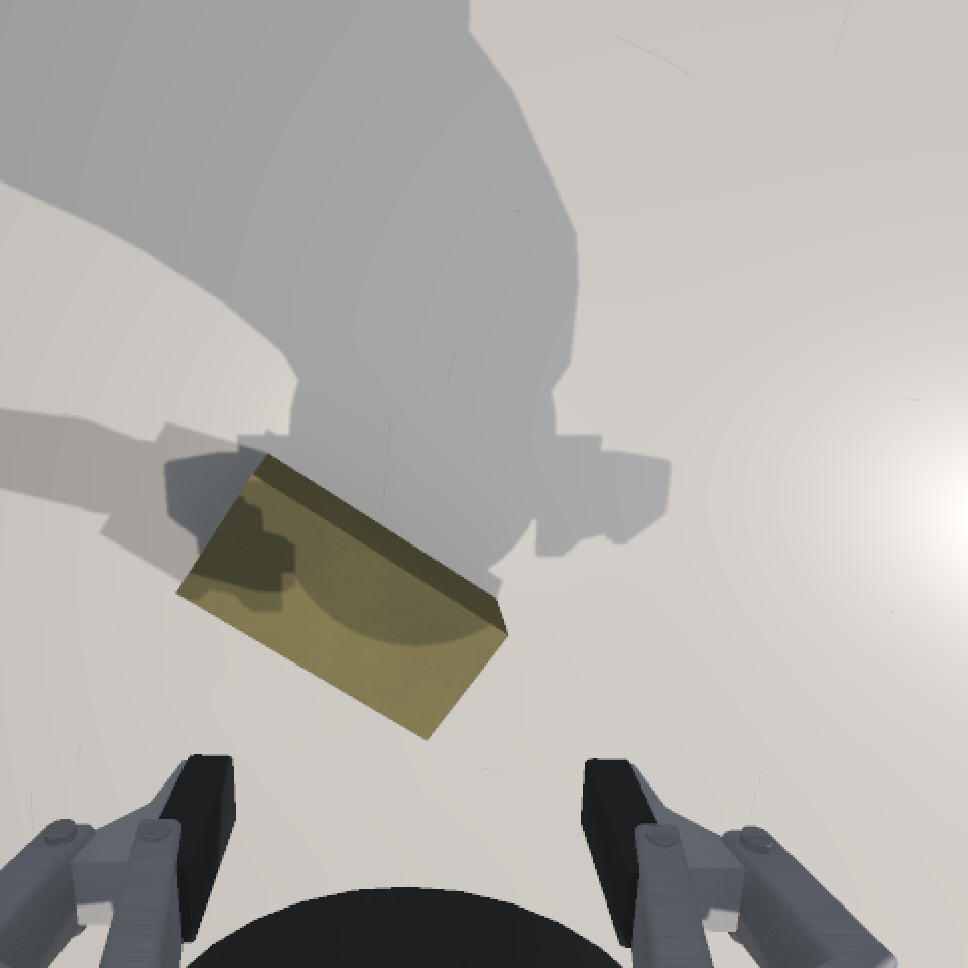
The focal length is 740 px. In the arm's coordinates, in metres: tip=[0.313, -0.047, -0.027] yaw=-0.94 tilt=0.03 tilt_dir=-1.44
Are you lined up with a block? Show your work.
Block: pixel (345, 599)
Spot straight below the gripper: (404, 639)
Gap right in the picture ≈ -0.015 m
Gap up in the picture ≈ 0.011 m
Picture right, in the arm's axes = (cos(yaw), sin(yaw)) = (cos(-0.94), sin(-0.94)) = (0.590, -0.808)
Picture up, in the arm's axes = (-sin(yaw), cos(yaw)) = (0.808, 0.590)
Move = gap right × picture right + gap up × picture up = -0.015 × (0.590, -0.808) + 0.011 × (0.808, 0.590) = (0.000, 0.019) m
Goal = tip + move = (0.313, -0.047) + (0.000, 0.019) = (0.313, -0.028) m
Distance to move = √(0.000² + 0.019²) = 0.019 m
Lined up (within 0.02 m)? 0.019 < 0.02, so yes
